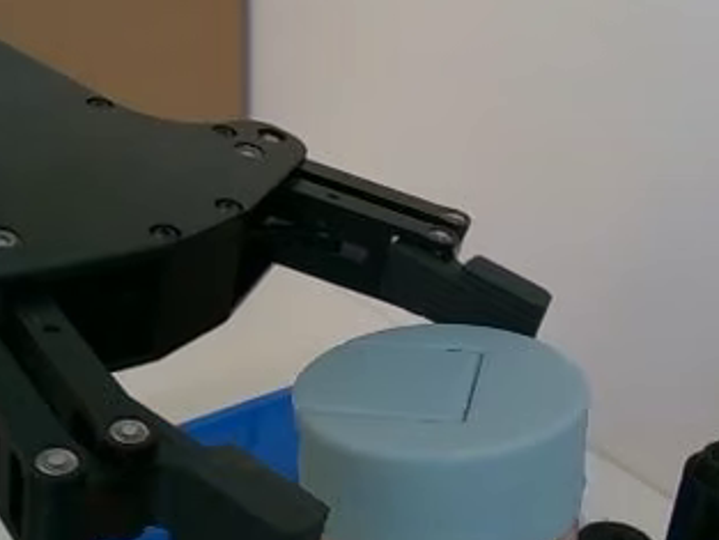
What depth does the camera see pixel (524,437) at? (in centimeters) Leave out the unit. 12.6
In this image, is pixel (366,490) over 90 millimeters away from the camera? Yes.
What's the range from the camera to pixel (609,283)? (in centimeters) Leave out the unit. 59.8
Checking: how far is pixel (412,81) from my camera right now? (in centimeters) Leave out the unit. 71.5
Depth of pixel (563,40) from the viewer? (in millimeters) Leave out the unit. 587
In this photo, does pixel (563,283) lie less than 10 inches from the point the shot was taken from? No.
